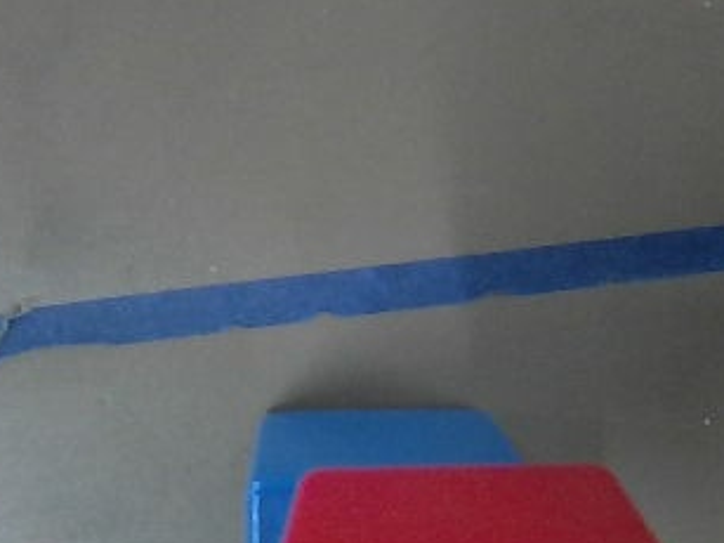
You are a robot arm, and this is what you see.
### Compute the depth of the worktop located at [336, 29] in camera coordinates. Measure in cm.
22.2 centimeters

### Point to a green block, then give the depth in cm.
I don't see any green block in this image.

